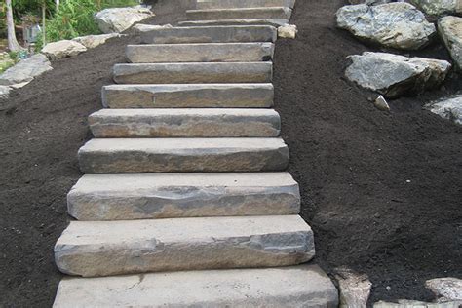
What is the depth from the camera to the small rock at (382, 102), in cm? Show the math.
Edge pixels: (377, 96), (388, 110)
Physical size parallel to the image plane ≈ 15.0 cm
Apparent size = sqrt((388 - 377)^2 + (110 - 96)^2) = 18 px
Focal length ≈ 410 px
Distance = focal length * physical size / apparent size = 410 * 15.0 / 18 = 341.7 cm
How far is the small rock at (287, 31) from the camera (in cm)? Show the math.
Edge pixels: (277, 31), (297, 31)
Physical size parallel to the image plane ≈ 22.0 cm
Apparent size = 297 - 277 = 20 px
Distance = focal length * physical size / apparent size = 410 * 22.0 / 20 = 451.0 cm
